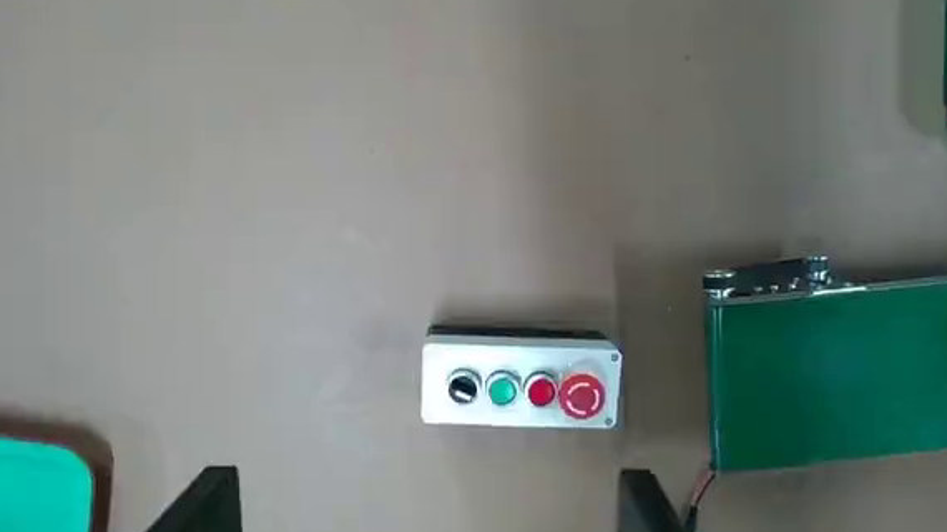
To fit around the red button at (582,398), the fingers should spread 4 centimetres.
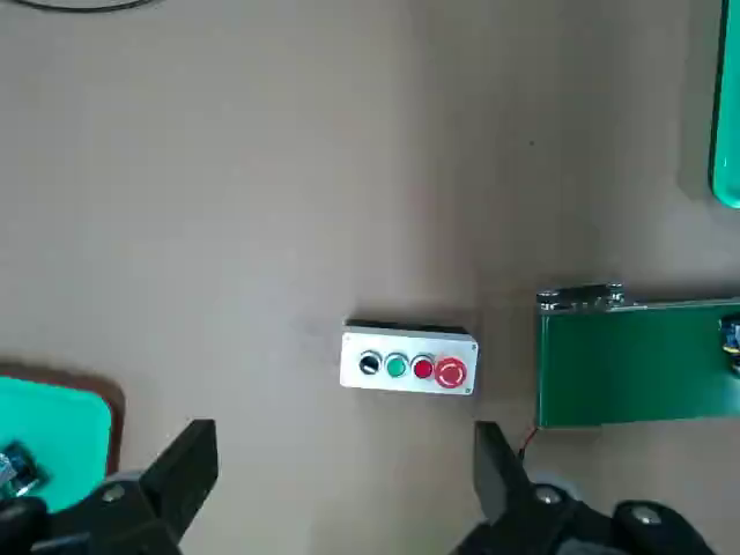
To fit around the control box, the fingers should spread 8 centimetres.
